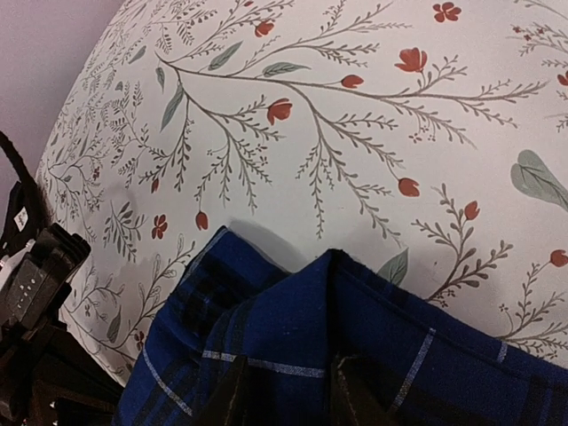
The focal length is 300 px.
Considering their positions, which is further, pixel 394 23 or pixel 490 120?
pixel 394 23

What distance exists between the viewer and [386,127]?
0.13 meters

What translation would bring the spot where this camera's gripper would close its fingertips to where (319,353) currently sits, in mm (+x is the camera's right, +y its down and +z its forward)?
(10, -5, 0)

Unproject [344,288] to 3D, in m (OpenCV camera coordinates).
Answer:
(0.023, 0.030, 0.115)

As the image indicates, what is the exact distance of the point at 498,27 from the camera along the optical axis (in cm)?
10.5

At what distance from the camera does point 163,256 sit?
17.7cm

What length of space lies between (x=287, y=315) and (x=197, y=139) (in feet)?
0.42

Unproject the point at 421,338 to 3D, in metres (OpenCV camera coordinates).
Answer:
(0.049, 0.046, 0.096)

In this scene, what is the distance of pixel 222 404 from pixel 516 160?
0.13 meters

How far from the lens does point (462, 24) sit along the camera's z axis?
0.12 metres

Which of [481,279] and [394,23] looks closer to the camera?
[481,279]

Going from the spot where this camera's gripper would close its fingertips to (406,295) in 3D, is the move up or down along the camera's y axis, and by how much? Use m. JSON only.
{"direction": "up", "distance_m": 0.021}

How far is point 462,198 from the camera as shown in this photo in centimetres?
10.5

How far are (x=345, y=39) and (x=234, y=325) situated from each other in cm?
15.2

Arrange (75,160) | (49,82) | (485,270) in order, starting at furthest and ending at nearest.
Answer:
(49,82)
(75,160)
(485,270)

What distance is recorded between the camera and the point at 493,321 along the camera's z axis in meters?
0.09

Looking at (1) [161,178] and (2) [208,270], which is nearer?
(2) [208,270]

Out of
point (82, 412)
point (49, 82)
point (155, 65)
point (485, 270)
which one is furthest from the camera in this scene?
point (49, 82)

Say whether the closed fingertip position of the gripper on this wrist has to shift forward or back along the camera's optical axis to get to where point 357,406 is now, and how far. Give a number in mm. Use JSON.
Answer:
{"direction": "back", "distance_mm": 27}

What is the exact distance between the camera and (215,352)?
107mm

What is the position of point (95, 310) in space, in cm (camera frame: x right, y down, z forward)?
(-16.0, 8.3, 21.1)

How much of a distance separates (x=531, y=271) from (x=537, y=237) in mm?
13

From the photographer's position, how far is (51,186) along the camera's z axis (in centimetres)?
32.6

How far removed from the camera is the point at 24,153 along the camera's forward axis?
0.38 meters

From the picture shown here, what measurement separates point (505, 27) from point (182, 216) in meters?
0.21

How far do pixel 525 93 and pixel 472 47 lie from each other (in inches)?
1.36

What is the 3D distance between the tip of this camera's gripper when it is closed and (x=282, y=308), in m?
0.02
